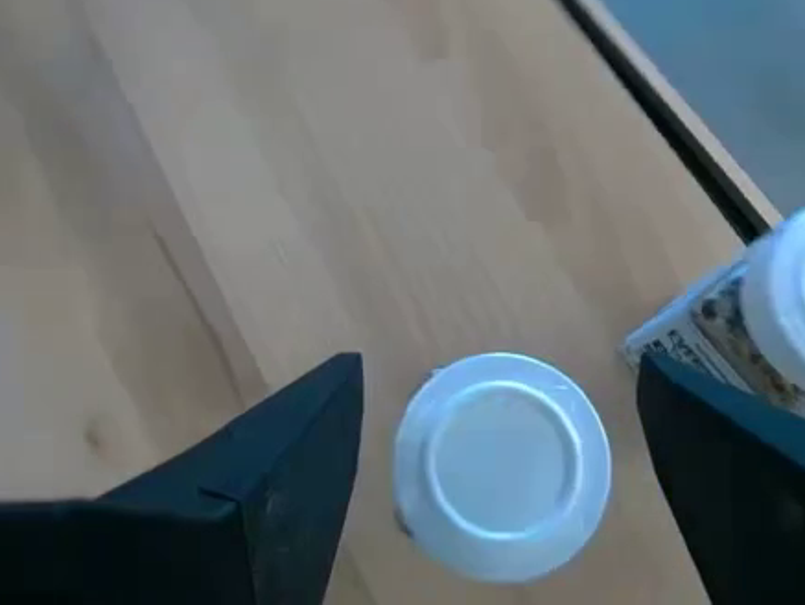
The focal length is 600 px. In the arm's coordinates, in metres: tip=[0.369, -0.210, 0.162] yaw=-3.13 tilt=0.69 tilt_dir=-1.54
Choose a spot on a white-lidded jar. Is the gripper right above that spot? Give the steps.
White-lidded jar: at (505, 454)
Where the gripper would land: (497, 391)
Error right in the picture ≈ 0.002 m
Error up in the picture ≈ -0.012 m
Picture right, in the arm's axes = (cos(yaw), sin(yaw)) = (cos(-3.13), sin(-3.13)) = (-1.000, -0.012)
Picture up, in the arm's axes = (-sin(yaw), cos(yaw)) = (0.012, -1.000)
Move = error right · picture right + error up · picture up = 0.002 · (-1.000, -0.012) + (-0.012) · (0.012, -1.000) = (-0.002, 0.012) m
Goal = tip + move = (0.369, -0.210) + (-0.002, 0.012) = (0.367, -0.198) m
Distance to move = √((-0.002)² + 0.012²) = 0.012 m
Lined up (within 0.02 m)? 0.012 < 0.02, so yes
